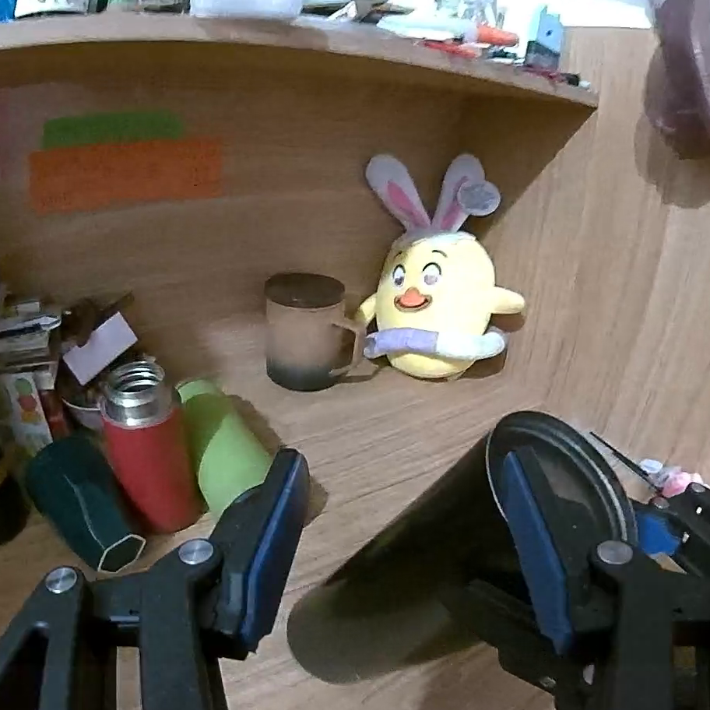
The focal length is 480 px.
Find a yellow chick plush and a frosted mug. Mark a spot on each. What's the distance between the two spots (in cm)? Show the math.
Yellow chick plush: at (440, 303), depth ≈ 54.0 cm
Frosted mug: at (303, 331), depth ≈ 50.4 cm
Offset in the image plane ≈ 15.2 cm
Depth offset = 54.0 − 50.4 = 3.6 cm
Distance = √(offset in the image plane² + depth offset²) = √(15.2² + 3.6²) = 15.6 cm
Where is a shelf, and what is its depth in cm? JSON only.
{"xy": [252, 46], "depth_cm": 24.6}
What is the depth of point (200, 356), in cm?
52.8
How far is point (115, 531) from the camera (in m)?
0.263
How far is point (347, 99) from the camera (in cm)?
50.6
